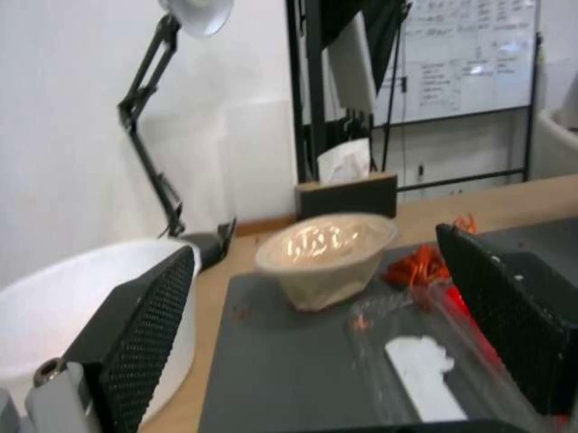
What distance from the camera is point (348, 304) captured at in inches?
16.10

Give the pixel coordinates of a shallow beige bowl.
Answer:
[325, 253]

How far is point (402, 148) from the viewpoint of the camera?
2833 millimetres

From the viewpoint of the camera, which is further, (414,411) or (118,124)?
(118,124)

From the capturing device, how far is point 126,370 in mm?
75

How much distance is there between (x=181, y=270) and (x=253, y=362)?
257 mm

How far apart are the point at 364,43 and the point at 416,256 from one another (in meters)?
0.951

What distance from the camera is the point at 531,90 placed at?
2.680m

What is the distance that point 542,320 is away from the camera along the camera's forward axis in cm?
6.9

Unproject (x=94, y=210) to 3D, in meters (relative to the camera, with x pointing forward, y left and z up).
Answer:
(0.727, 0.481, 0.018)

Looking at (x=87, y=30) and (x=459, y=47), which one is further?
(x=459, y=47)

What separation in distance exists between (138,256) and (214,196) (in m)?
0.337

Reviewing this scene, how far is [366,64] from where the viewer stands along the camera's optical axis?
46.94 inches

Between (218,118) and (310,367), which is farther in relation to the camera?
(218,118)

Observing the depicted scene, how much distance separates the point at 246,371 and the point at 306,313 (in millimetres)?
111

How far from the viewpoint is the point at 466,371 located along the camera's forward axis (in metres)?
0.277

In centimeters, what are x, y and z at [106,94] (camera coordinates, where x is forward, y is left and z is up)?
(67.6, 42.0, 21.8)

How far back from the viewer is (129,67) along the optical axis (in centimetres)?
66.9
